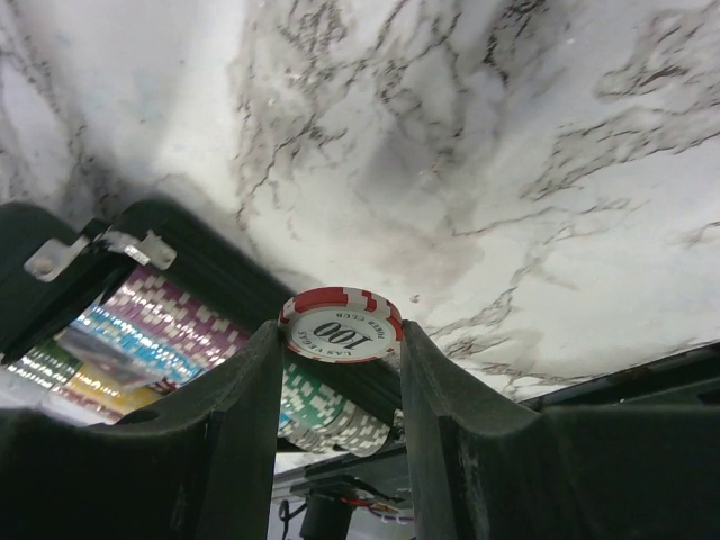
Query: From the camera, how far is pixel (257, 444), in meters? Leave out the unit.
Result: 0.091
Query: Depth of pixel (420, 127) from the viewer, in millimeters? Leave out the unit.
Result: 144
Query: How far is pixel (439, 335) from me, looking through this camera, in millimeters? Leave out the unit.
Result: 238
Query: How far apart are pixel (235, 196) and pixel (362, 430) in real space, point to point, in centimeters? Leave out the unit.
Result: 15.7
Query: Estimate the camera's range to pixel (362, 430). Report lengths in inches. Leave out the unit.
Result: 10.4
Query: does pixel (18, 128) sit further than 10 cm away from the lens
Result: yes
